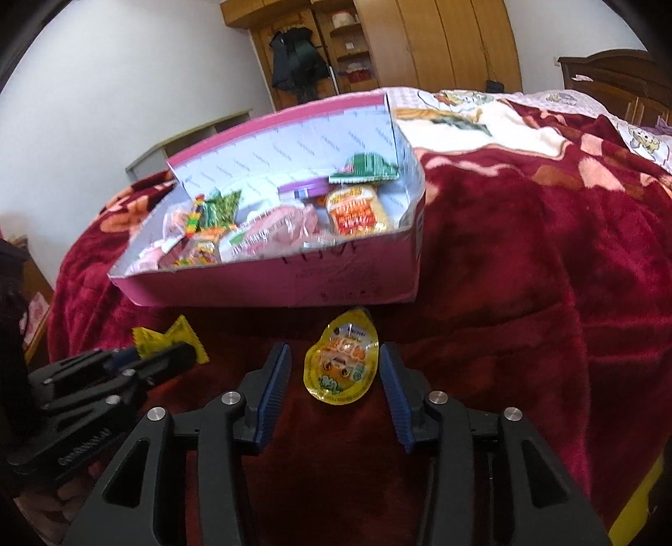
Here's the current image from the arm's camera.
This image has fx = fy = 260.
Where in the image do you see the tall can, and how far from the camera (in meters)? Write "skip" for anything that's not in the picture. skip
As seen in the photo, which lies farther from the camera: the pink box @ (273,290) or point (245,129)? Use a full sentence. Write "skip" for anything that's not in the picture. Between the pink box @ (273,290) and point (245,129), the one lying at greater depth is point (245,129).
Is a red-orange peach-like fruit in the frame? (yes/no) No
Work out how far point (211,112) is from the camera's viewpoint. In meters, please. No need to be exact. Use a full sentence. Looking through the camera, point (211,112) is about 1.81 meters away.
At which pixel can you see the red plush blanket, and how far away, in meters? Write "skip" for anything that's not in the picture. (525,273), 0.12 meters
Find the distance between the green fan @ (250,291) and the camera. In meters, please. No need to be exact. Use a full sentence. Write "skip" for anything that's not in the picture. skip
